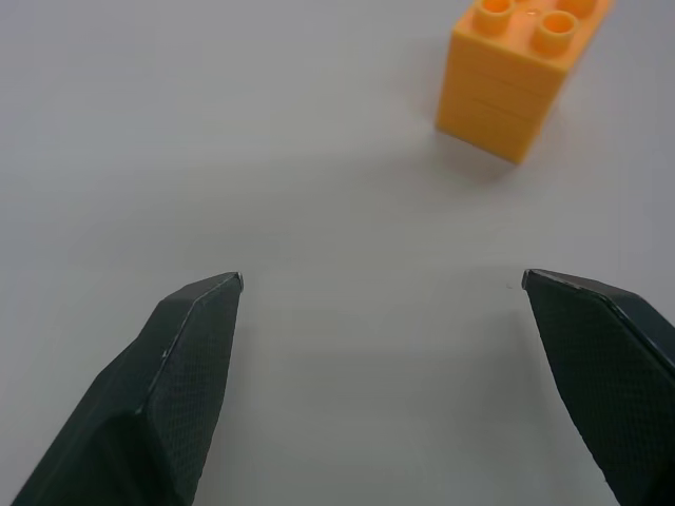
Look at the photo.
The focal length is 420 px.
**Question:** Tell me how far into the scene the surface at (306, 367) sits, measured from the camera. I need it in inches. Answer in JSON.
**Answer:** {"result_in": 4.0}

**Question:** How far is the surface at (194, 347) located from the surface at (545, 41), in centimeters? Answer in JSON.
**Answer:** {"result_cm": 10.4}

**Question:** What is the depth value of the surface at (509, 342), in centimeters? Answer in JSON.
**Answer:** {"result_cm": 9.7}

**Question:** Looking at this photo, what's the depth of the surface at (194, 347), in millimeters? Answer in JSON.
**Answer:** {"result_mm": 71}

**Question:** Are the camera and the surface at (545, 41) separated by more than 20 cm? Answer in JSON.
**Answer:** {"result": false}

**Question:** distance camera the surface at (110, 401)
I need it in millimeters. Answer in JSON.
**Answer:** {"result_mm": 57}

